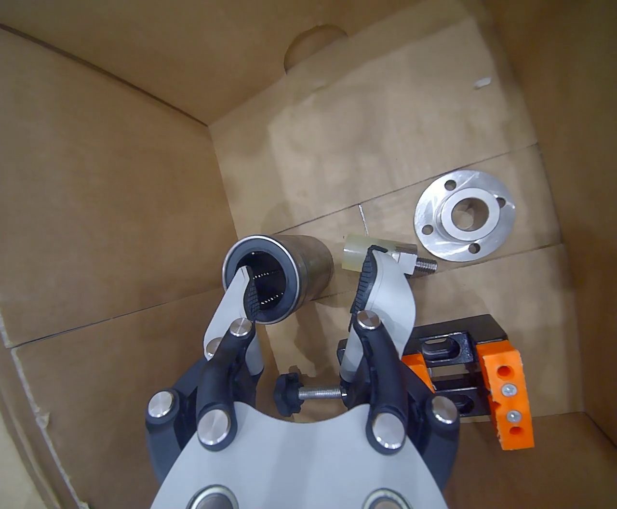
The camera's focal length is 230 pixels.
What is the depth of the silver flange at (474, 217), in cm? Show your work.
True span ≈ 5.8 cm
Opposite edges: (416, 207), (513, 224)
Span in pixels = sqrt((513 - 416)^2 + (224 - 207)^2) = 98 px
Distance = focal length * true span / span in pixels = 230 * 5.8 / 98 = 13.6 cm
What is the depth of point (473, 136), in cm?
13.7
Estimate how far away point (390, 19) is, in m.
0.142
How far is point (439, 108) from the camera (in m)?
0.141
